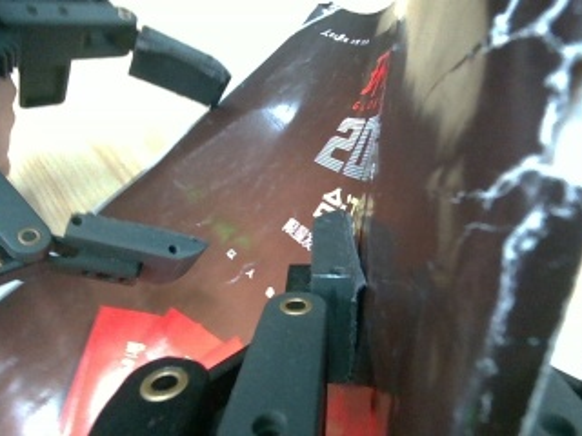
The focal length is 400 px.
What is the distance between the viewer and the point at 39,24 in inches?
5.58

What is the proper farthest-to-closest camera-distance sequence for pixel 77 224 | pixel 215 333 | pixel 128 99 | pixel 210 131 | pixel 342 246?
pixel 128 99 > pixel 210 131 > pixel 215 333 > pixel 77 224 > pixel 342 246

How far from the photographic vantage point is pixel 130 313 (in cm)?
16.4

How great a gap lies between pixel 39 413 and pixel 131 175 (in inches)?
4.32

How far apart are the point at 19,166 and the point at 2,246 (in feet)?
0.468

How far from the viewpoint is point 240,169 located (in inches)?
7.49

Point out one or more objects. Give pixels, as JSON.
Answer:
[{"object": "magazine", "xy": [448, 182]}]

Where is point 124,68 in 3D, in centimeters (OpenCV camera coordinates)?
(-10.3, -9.4, 25.5)

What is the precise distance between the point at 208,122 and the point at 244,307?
4.17 inches

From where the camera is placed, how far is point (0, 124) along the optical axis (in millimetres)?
159

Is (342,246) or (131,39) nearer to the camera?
(342,246)

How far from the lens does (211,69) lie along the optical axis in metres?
0.177

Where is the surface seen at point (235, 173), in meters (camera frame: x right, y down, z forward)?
(-0.026, -0.021, 0.190)

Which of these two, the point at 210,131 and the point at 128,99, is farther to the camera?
the point at 128,99

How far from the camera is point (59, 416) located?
0.148 metres

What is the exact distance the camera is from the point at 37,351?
0.531 ft

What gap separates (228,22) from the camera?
26.7cm

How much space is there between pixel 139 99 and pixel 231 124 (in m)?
0.070
